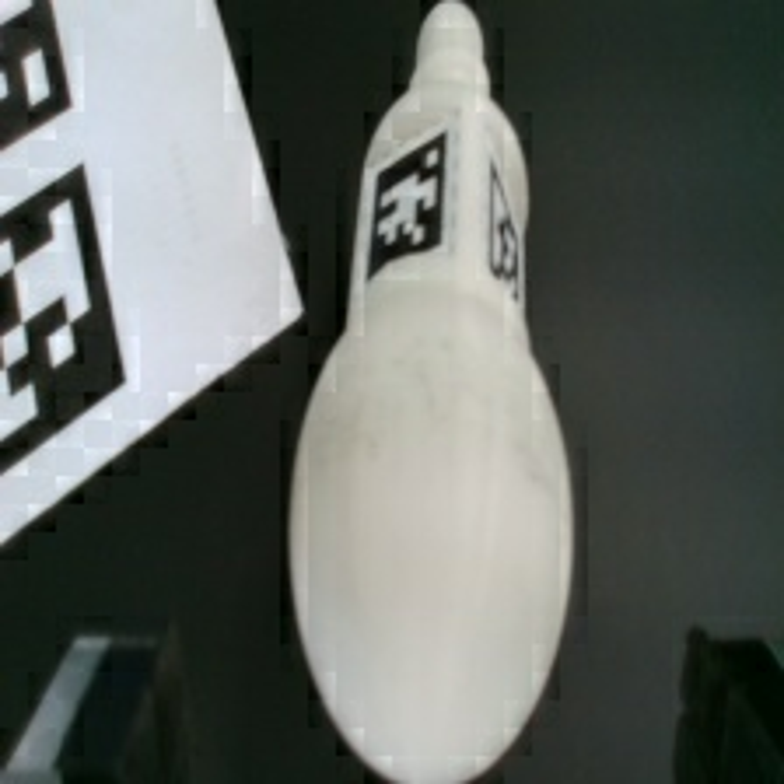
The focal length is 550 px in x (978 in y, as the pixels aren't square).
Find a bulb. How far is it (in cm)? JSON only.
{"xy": [432, 533], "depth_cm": 9.3}
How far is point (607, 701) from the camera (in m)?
0.14
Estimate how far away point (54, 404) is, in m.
0.16
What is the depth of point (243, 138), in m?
0.18
